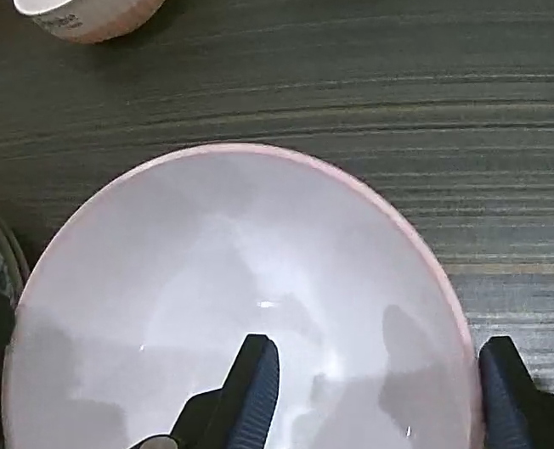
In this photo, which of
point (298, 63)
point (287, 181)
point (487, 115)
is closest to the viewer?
point (287, 181)

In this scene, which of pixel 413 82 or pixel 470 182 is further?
pixel 413 82

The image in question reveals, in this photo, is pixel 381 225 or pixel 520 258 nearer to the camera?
pixel 381 225

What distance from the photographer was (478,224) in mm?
186

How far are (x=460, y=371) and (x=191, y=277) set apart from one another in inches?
3.81

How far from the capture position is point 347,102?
0.23 metres

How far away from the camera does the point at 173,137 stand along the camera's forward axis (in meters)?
0.25

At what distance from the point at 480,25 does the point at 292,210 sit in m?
0.14

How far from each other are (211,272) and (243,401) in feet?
0.28

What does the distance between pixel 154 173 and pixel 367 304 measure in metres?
0.07

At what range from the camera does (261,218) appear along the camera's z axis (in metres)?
0.16

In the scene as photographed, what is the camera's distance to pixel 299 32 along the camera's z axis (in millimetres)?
250

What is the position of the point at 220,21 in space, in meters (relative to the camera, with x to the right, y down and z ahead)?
(-0.034, -0.110, 0.273)

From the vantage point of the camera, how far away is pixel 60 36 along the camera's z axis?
0.878 ft

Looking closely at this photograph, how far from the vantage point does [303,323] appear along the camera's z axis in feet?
0.57

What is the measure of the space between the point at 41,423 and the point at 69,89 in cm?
21.7

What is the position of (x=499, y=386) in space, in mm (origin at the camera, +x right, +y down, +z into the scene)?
(43, 33, 93)

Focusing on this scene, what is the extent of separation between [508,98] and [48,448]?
0.22 m

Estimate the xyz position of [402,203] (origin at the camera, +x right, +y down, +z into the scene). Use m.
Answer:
(0.049, -0.008, 0.201)

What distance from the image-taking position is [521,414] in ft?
0.27

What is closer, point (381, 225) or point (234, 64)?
point (381, 225)

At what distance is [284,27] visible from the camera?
0.25 m

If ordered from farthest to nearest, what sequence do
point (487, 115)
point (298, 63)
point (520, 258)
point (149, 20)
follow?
point (149, 20)
point (298, 63)
point (487, 115)
point (520, 258)
